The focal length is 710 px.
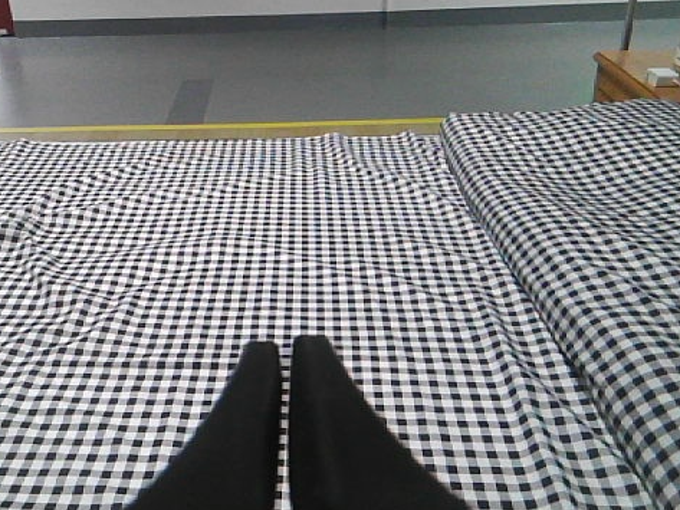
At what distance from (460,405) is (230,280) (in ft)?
1.23

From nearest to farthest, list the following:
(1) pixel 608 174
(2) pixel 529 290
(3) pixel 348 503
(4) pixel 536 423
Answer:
(3) pixel 348 503 < (4) pixel 536 423 < (2) pixel 529 290 < (1) pixel 608 174

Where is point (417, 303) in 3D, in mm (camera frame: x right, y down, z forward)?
(101, 64, 949)

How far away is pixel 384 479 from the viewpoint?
78 mm

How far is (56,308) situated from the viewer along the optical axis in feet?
3.06

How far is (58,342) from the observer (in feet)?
2.84

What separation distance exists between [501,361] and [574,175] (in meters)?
0.45

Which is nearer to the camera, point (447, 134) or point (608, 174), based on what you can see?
point (608, 174)

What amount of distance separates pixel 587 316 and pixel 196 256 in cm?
54.3

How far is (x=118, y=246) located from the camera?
1.08 m

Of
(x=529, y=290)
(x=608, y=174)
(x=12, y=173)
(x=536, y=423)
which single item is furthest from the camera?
(x=12, y=173)

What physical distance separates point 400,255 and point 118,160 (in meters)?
0.65

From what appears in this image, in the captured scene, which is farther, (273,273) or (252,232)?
(252,232)

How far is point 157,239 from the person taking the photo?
1100mm

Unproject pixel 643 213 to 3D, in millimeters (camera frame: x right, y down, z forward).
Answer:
(422, -60, 1038)

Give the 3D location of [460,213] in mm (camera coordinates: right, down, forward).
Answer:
(194, -68, 1171)

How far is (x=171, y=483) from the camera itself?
3.06 inches

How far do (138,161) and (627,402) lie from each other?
993 millimetres

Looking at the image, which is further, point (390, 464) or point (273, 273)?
point (273, 273)

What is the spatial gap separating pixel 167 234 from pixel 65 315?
0.24 m

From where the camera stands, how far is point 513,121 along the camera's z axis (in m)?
1.37

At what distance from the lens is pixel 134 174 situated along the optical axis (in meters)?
1.32

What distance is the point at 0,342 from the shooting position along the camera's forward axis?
0.88 metres
